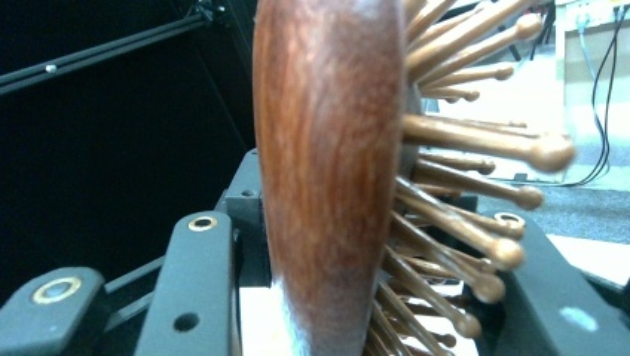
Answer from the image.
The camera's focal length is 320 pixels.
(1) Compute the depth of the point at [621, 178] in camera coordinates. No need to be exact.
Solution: About 1.25 metres
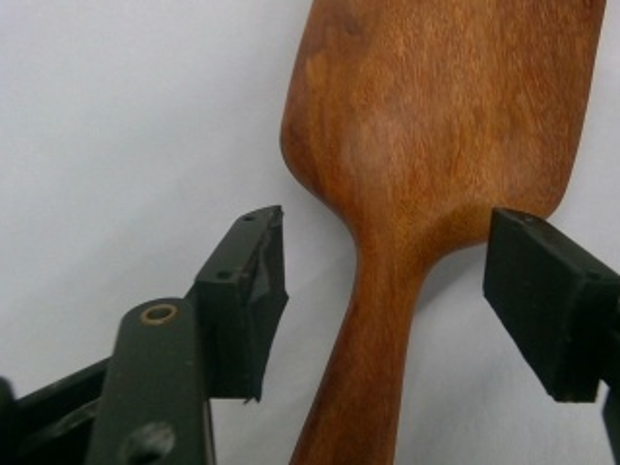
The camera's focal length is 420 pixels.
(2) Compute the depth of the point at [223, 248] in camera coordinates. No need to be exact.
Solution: About 0.08 metres
